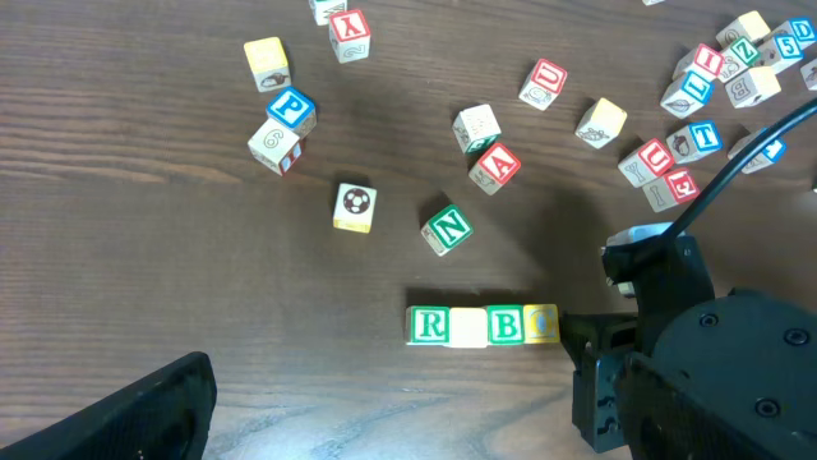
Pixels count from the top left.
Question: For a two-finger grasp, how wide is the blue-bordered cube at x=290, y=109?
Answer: Close to 37mm.

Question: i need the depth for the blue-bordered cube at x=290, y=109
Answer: The blue-bordered cube at x=290, y=109 sits about 338mm away.

